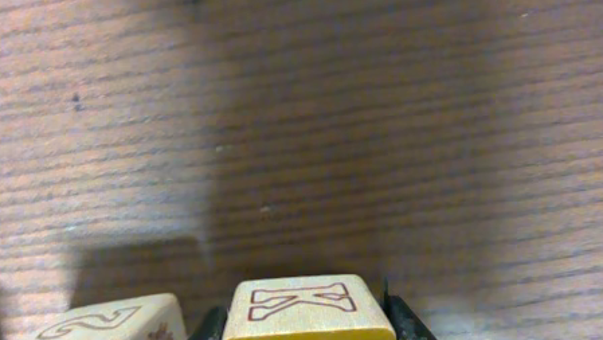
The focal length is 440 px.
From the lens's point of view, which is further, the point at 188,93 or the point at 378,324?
the point at 188,93

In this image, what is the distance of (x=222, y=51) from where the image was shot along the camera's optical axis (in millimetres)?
104

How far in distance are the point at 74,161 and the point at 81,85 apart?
1.9cm

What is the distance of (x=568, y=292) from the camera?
0.330 feet

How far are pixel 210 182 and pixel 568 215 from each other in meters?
0.084

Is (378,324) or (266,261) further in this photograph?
(266,261)

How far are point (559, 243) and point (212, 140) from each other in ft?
0.278

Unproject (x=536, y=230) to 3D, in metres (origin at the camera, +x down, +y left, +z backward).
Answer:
(0.014, -0.054, -0.100)

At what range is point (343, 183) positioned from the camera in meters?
0.103

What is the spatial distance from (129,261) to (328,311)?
5.5 centimetres

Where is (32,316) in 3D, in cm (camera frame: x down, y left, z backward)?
(3.8, 7.0, -11.1)

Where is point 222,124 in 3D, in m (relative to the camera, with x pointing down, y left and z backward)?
(-0.011, 0.019, -0.105)

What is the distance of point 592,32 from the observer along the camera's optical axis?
3.84 inches

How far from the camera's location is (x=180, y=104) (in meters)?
0.105

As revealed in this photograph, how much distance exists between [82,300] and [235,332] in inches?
2.20

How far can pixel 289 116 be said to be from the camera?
0.339 feet

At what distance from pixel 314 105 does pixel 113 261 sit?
0.063 m

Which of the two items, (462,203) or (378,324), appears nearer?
(378,324)

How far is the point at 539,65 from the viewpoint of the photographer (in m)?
0.099

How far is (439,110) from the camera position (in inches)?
3.97

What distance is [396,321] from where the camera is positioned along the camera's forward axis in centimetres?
8.1
